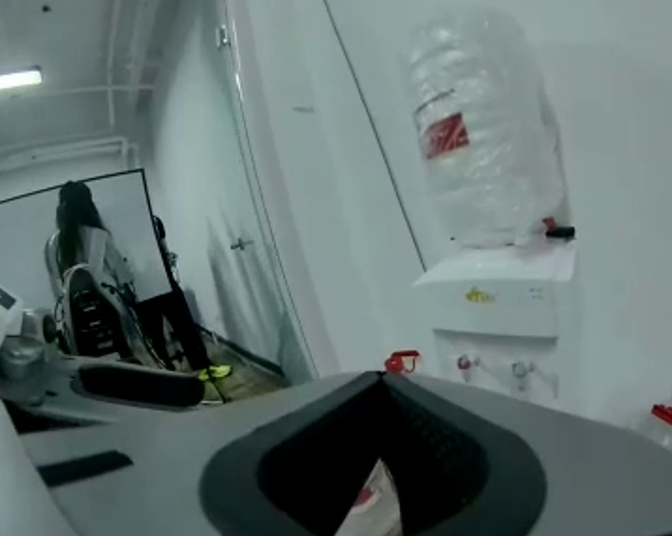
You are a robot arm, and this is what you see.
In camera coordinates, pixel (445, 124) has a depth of 16.4 in.
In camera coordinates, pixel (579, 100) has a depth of 15.5 in.
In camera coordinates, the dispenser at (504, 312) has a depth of 16.6 in.
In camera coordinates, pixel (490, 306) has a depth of 17.2 in.
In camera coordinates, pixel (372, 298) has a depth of 40.7 in.
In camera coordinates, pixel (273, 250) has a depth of 35.4 in.
